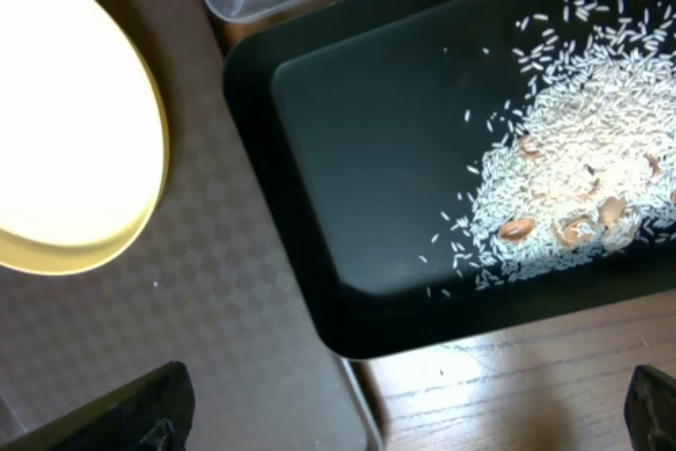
Input: How would you describe where the black tray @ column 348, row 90 is, relative to the fingers, on all three gripper axes?
Output: 33 millimeters to the left, 46 millimeters up and 196 millimeters forward from the fingertips.
